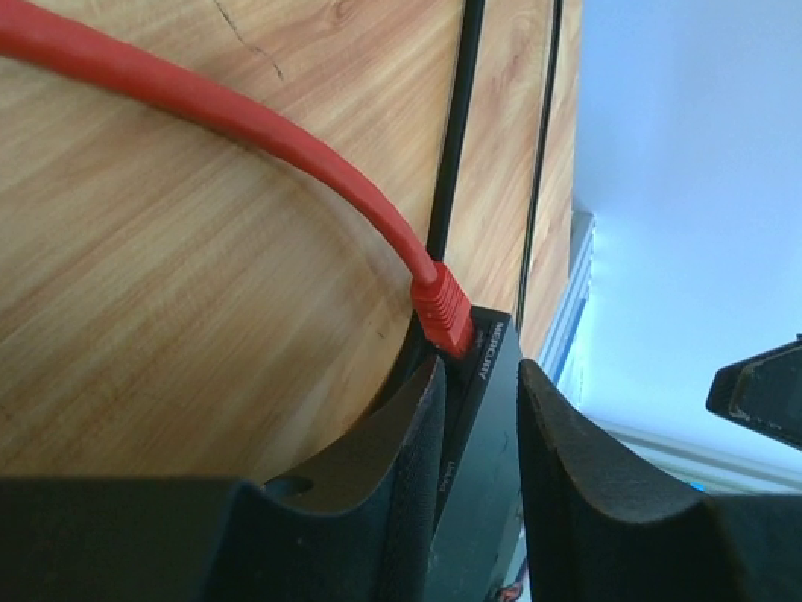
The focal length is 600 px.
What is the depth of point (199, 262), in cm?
9.0
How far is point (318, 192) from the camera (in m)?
0.115
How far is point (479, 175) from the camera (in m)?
0.201
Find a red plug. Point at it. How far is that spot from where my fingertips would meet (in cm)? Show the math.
Where the fingertips would meet: at (478, 370), depth ≈ 14.9 cm
Red plug: at (444, 307), depth ≈ 14.8 cm
Forward = object depth - fingertip depth = 14.8 - 14.9 = -0.1 cm
Right of the fingertips ≈ -0.8 cm
Down from the fingertips ≈ -1.6 cm
Straight-line distance = √(forward² + right² + down²) = √((-0.1)² + (-0.8)² + (-1.6)²) = 1.8 cm
